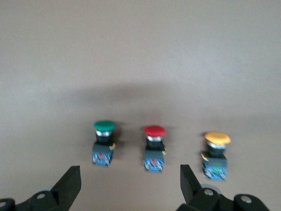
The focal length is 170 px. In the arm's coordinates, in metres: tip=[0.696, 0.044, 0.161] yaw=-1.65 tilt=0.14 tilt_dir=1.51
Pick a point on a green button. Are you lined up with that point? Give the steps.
Green button: pixel (104, 126)
Spot straight below the gripper: (145, 131)
Offset right in the image ~ -0.073 m
Offset up in the image ~ 0.007 m
Image right, in the arm's axes = (cos(yaw), sin(yaw)) = (cos(-1.65), sin(-1.65)) = (-0.079, -0.997)
Image up, in the arm's axes = (-sin(yaw), cos(yaw)) = (0.997, -0.079)
Move = offset right * image right + offset up * image up = -0.073 * (-0.079, -0.997) + 0.007 * (0.997, -0.079) = (0.013, 0.072) m
New position = tip + move = (0.696, 0.044) + (0.013, 0.072) = (0.709, 0.116) m
Length of the move = sqrt(0.013**2 + 0.072**2) = 0.073 m
Lined up (within 0.02 m)? 0.073 >= 0.02, so no
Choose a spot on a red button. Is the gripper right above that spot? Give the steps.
Red button: pixel (154, 131)
Spot straight below the gripper: (145, 131)
Offset right in the image ~ 0.017 m
Offset up in the image ~ -0.001 m
Image right, in the arm's axes = (cos(yaw), sin(yaw)) = (cos(-1.65), sin(-1.65)) = (-0.079, -0.997)
Image up, in the arm's axes = (-sin(yaw), cos(yaw)) = (0.997, -0.079)
Move = offset right * image right + offset up * image up = 0.017 * (-0.079, -0.997) + (-0.001) * (0.997, -0.079) = (-0.002, -0.017) m
New position = tip + move = (0.696, 0.044) + (-0.002, -0.017) = (0.694, 0.027) m
Length of the move = sqrt((-0.002)**2 + (-0.017)**2) = 0.017 m
Lined up (within 0.02 m)? 0.017 < 0.02, so yes
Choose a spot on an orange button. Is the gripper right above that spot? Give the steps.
Orange button: pixel (217, 138)
Spot straight below the gripper: (145, 131)
Offset right in the image ~ 0.122 m
Offset up in the image ~ -0.011 m
Image right, in the arm's axes = (cos(yaw), sin(yaw)) = (cos(-1.65), sin(-1.65)) = (-0.079, -0.997)
Image up, in the arm's axes = (-sin(yaw), cos(yaw)) = (0.997, -0.079)
Move = offset right * image right + offset up * image up = 0.122 * (-0.079, -0.997) + (-0.011) * (0.997, -0.079) = (-0.021, -0.121) m
New position = tip + move = (0.696, 0.044) + (-0.021, -0.121) = (0.675, -0.077) m
Length of the move = sqrt((-0.021)**2 + (-0.121)**2) = 0.123 m
Lined up (within 0.02 m)? 0.123 >= 0.02, so no
